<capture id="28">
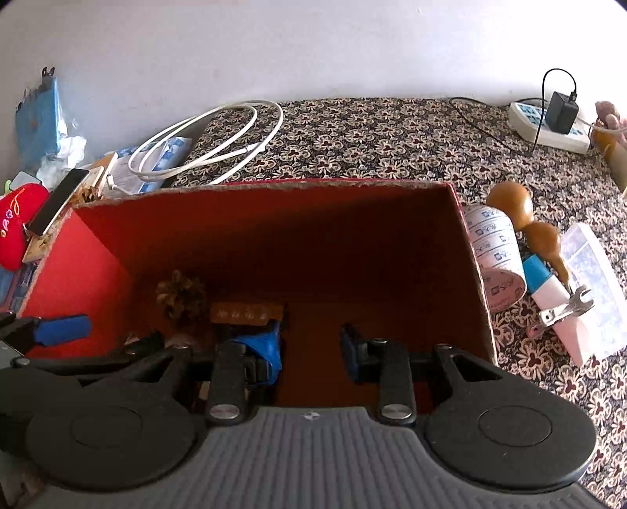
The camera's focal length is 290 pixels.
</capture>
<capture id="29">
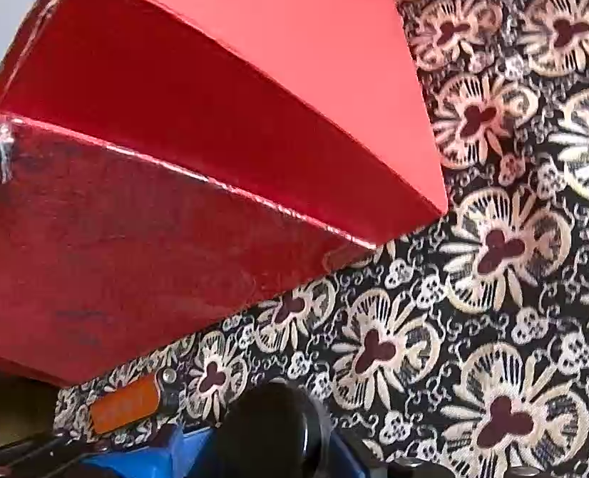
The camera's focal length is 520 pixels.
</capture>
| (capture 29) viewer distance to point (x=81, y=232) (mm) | 166 |
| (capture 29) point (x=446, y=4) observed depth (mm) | 206 |
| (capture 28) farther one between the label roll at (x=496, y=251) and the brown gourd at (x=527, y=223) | brown gourd |
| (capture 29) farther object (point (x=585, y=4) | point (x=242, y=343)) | point (x=242, y=343) |
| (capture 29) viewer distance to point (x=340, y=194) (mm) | 155 |
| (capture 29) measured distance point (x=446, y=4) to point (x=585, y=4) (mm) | 67 |
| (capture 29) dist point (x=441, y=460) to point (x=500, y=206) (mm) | 77 |
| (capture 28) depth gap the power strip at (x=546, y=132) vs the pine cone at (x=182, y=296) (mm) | 100 |
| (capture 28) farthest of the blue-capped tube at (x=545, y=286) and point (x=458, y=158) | point (x=458, y=158) |
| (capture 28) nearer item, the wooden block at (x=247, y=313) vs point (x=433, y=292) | point (x=433, y=292) |
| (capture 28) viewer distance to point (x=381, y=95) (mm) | 478 |
